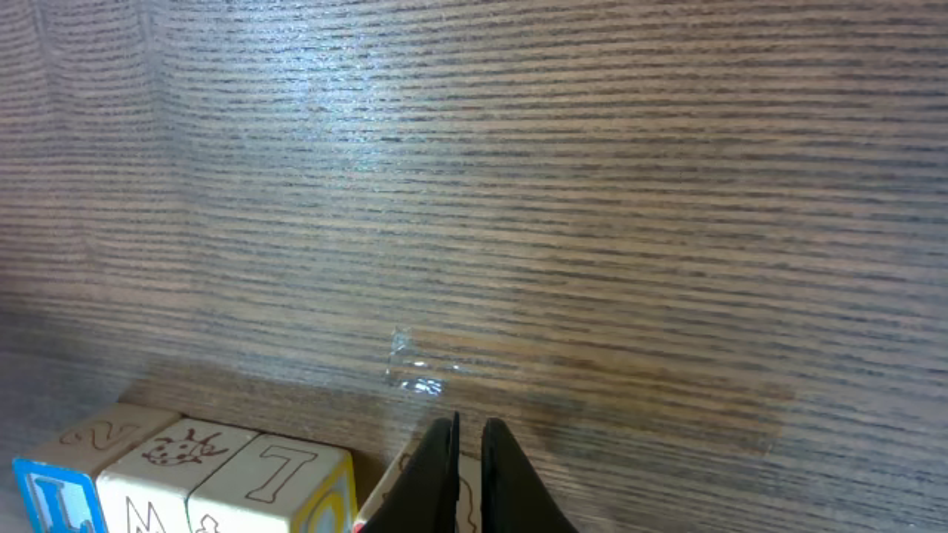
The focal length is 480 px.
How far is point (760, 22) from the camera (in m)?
0.083
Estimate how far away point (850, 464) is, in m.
0.098
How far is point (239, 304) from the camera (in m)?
0.133
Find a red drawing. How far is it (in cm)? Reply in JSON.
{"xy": [99, 430], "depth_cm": 14.3}
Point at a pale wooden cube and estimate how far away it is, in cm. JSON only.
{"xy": [282, 489], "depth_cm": 11.9}
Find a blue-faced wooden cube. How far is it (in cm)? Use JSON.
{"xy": [57, 471], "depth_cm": 12.8}
